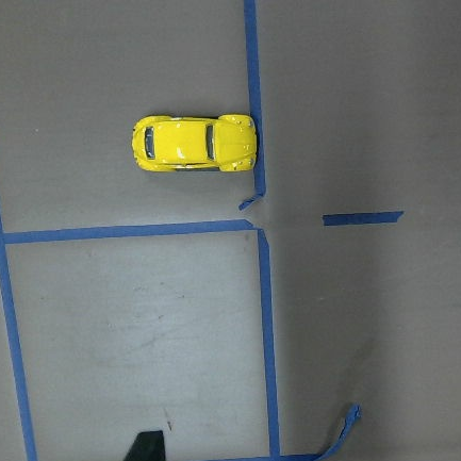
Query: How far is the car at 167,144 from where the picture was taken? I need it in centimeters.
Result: around 40.8 centimeters
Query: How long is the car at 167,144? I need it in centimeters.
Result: around 10.6 centimeters
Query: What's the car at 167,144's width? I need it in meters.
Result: around 0.042 meters
